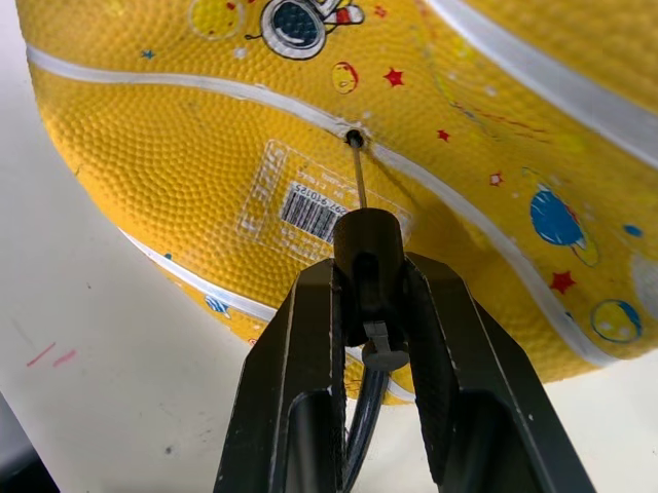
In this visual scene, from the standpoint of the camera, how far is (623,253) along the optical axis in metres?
0.08

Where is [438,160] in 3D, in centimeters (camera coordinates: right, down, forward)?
(2.9, -2.2, 10.7)

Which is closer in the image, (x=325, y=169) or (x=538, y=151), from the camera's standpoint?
(x=538, y=151)

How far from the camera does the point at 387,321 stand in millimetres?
87

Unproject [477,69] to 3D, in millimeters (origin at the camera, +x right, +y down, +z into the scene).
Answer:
(25, -29, 67)

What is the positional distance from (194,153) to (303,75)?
0.04m

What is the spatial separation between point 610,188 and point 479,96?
2.7 centimetres

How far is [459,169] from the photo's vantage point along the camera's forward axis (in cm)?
10.4

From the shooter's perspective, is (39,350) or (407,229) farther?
(39,350)

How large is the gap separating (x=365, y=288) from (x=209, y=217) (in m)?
0.06

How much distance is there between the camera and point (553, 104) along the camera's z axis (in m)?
0.06

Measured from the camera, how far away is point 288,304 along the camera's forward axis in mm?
77

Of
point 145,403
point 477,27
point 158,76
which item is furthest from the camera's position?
point 145,403

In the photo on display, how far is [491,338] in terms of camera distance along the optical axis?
0.220 feet

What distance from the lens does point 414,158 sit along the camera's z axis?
111 millimetres

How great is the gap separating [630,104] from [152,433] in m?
0.23

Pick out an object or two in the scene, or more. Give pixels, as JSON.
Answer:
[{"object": "needle", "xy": [359, 175]}]

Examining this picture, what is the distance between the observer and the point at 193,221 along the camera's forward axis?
0.394 ft
